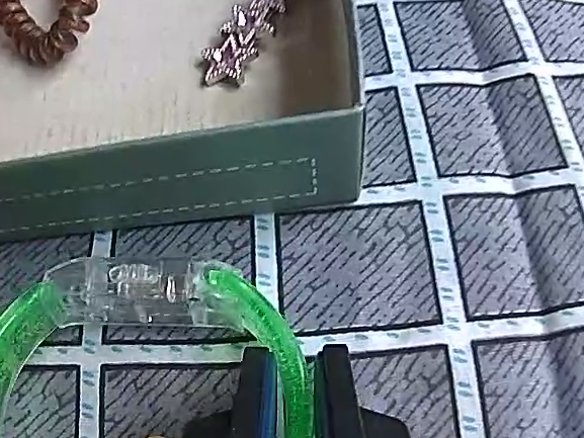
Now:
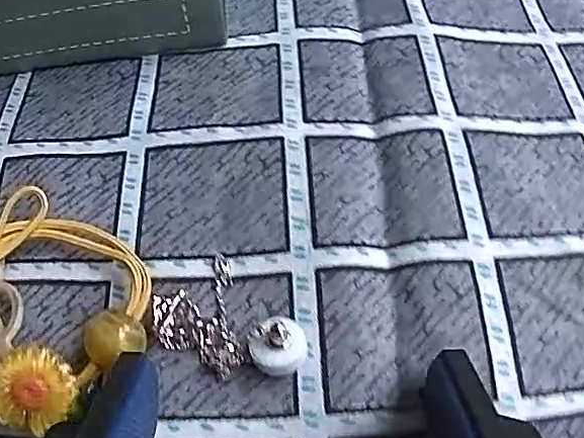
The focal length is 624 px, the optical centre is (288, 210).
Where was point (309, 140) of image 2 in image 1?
[476, 346]
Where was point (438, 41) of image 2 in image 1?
out of view
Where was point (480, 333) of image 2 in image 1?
out of view
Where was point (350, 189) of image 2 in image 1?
[526, 411]
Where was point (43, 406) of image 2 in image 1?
out of view
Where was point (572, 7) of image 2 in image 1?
out of view
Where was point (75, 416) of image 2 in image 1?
out of view
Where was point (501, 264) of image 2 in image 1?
out of view
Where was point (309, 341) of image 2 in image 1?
out of view
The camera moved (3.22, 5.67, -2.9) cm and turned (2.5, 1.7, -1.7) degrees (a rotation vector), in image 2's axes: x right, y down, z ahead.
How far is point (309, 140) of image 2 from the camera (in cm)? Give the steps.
In image 1: (476, 346)
Lens distortion: too large to triangulate
Estimated depth: about 16.5 cm
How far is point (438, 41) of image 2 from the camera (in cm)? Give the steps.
In image 1: out of view, so can't triangulate
Estimated depth: about 18.5 cm
